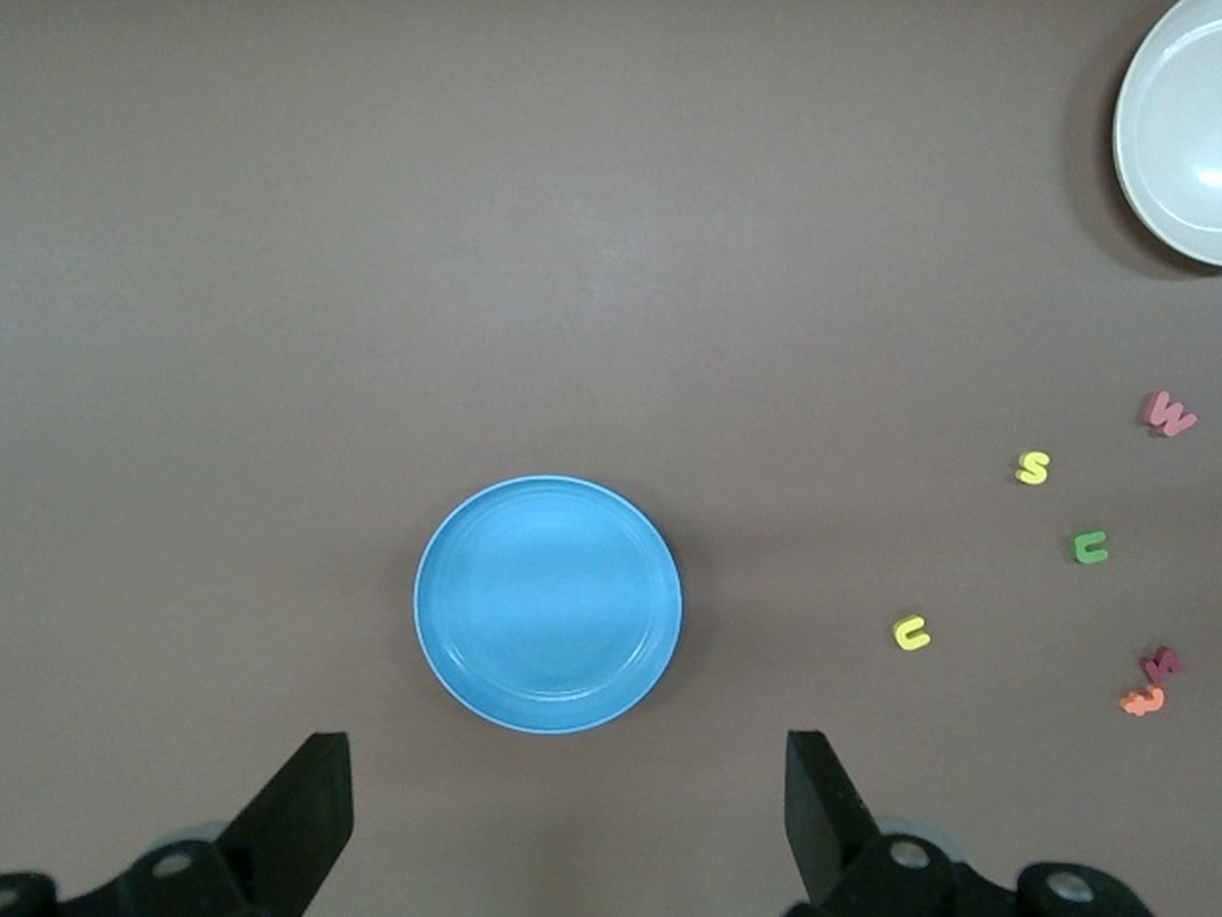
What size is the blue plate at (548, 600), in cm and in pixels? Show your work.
Physical size ≈ 19.7 cm
Edge pixels: (417, 604), (680, 604)
Apparent size = 680 − 417 = 263 px
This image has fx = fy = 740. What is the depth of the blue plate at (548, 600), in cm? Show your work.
Distance from the camera = focal length × physical size / apparent size = 740 × 19.7 / 263 = 55.4 cm
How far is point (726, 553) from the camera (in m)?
0.565
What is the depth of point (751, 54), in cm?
51.7
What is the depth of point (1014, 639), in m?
0.574
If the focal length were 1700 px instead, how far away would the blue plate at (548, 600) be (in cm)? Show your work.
Distance from the camera = focal length × physical size / apparent size = 1700 × 19.7 / 263 = 127.3 cm
